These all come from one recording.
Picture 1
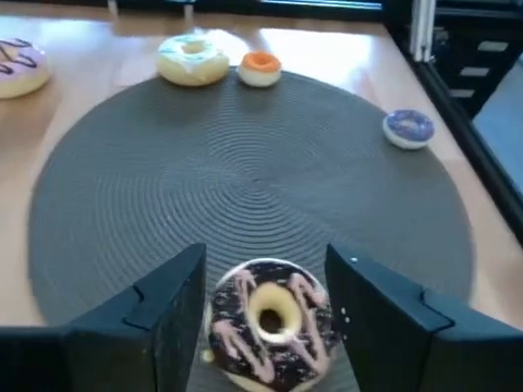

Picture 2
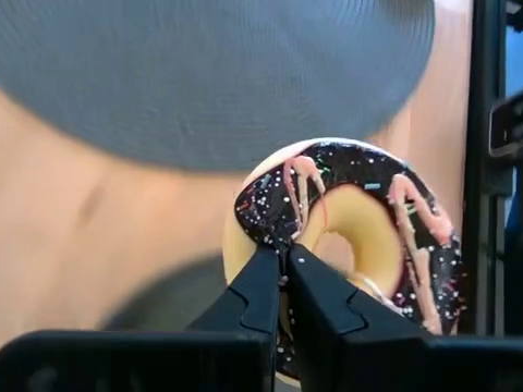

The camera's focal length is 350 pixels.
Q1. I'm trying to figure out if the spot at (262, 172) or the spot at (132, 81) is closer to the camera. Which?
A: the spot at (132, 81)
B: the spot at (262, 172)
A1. B

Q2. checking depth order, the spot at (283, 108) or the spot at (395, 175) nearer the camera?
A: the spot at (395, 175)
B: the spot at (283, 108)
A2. A

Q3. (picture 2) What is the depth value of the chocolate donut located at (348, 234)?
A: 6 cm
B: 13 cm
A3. B

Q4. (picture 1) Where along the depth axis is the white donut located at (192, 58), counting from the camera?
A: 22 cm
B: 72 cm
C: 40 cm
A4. C

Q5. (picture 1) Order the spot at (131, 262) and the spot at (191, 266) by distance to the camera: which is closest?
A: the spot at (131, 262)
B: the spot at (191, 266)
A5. B

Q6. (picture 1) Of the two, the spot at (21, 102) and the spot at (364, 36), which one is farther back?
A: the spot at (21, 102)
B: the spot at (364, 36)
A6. B

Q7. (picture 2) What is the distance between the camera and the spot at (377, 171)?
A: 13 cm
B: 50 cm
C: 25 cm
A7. A

